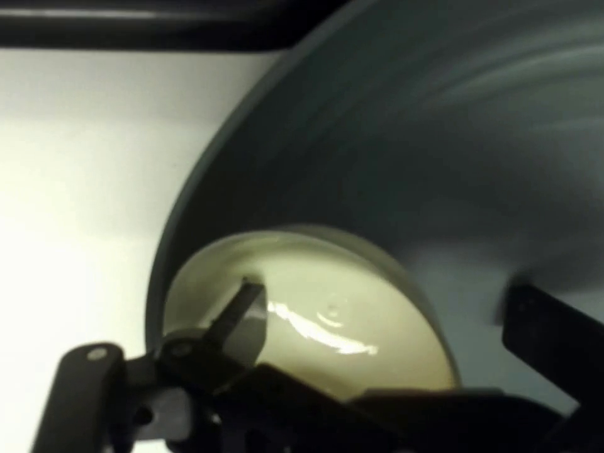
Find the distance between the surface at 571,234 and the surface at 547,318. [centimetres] 3
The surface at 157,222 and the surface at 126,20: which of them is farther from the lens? surface at 157,222
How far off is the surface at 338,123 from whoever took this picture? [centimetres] 13
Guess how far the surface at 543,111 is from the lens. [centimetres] 12
